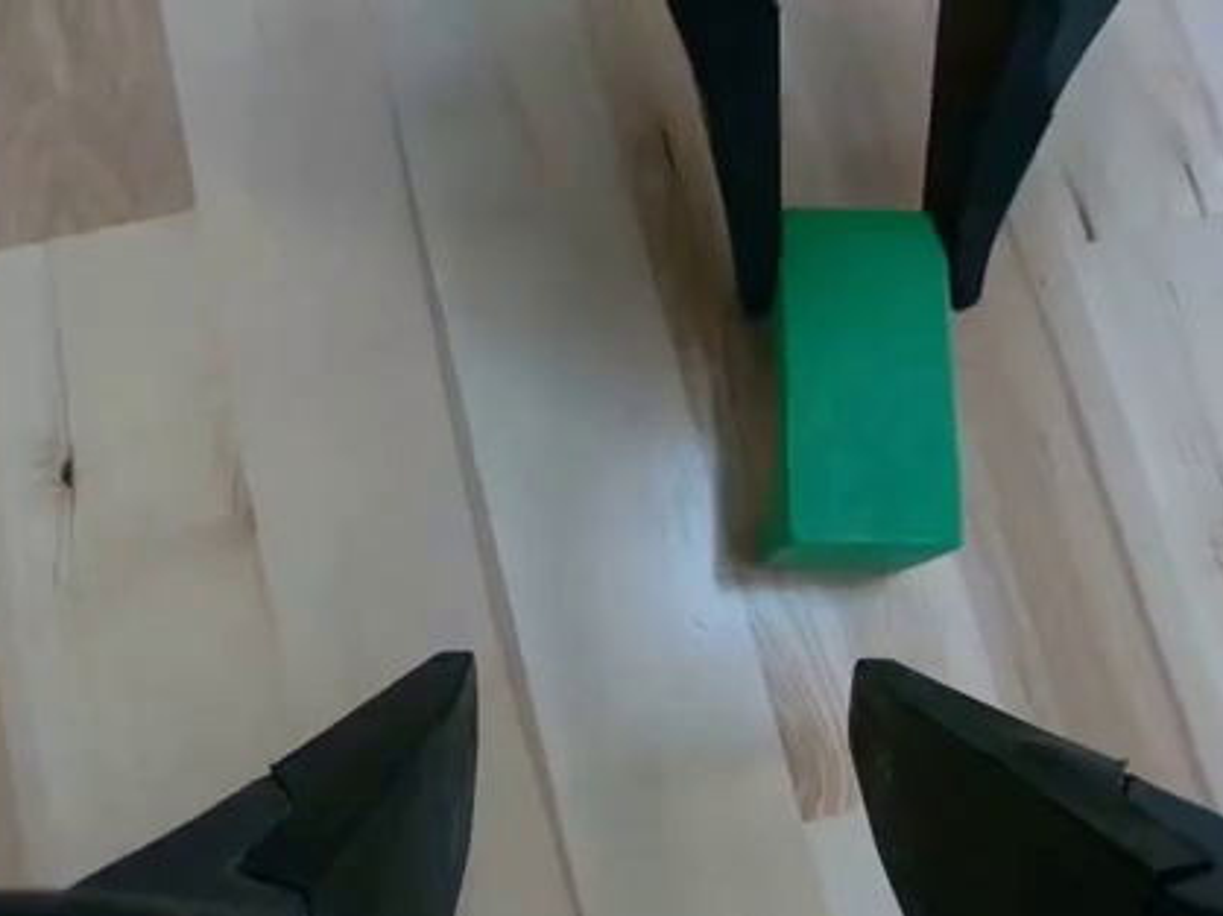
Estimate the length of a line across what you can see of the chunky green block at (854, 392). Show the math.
Real span ~ 2.9 cm
Edges: (782, 392), (952, 392)
Span in pixels = 952 - 782 = 170 px
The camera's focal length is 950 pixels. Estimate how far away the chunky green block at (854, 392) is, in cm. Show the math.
Depth = focal length * real span / span in pixels = 950 * 2.9 / 170 = 16.2 cm
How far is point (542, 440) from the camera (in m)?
0.186
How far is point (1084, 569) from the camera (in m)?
0.187
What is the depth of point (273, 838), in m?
0.065
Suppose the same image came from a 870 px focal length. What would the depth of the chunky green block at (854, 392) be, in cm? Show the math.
Depth = focal length * real span / span in pixels = 870 * 2.9 / 170 = 14.8 cm
